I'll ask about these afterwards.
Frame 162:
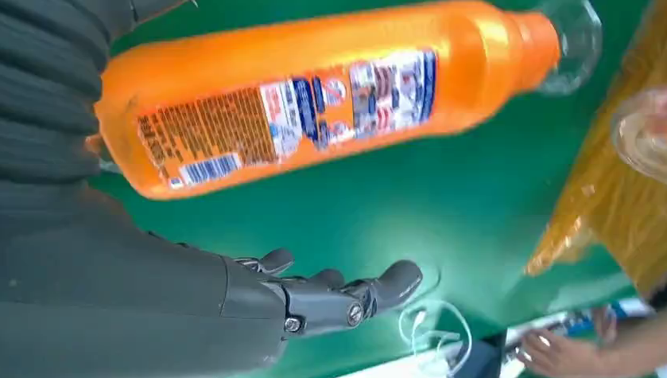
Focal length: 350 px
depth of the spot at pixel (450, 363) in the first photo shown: 662 mm
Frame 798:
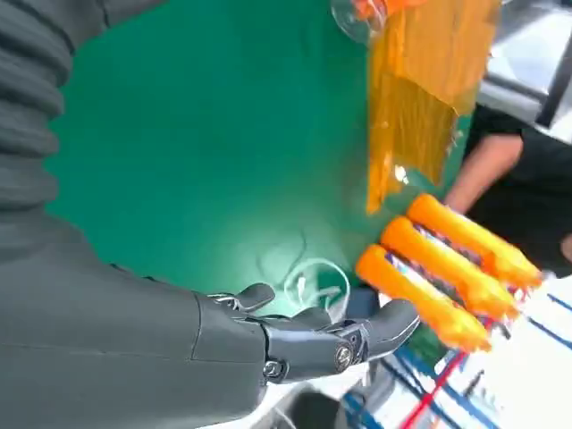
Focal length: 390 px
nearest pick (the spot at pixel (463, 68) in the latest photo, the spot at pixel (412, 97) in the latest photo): The spot at pixel (412, 97) in the latest photo
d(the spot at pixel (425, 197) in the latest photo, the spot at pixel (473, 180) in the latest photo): 165 mm
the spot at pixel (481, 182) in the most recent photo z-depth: 853 mm
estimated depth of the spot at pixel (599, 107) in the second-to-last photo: 311 mm
